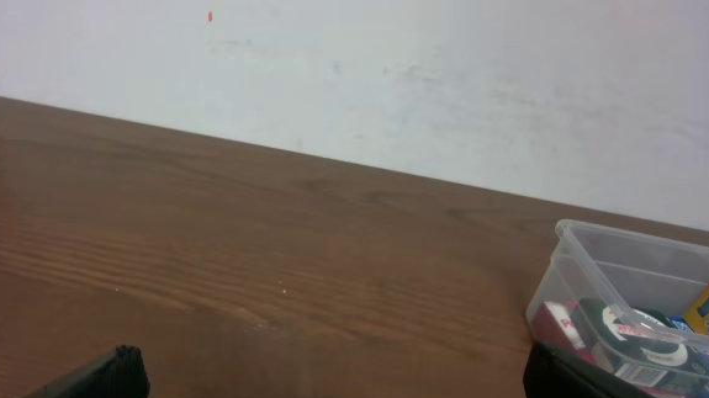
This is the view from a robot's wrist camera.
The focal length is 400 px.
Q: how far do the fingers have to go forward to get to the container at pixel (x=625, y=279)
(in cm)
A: That'd be 23.4 cm.
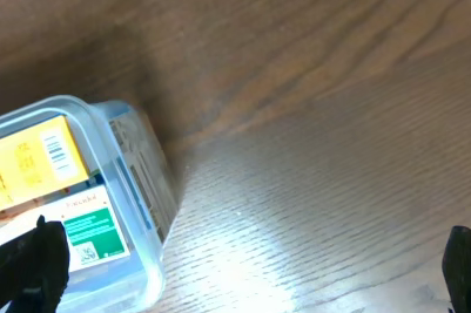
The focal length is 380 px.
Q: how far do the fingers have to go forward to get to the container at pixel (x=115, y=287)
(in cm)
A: That'd be 11.2 cm.
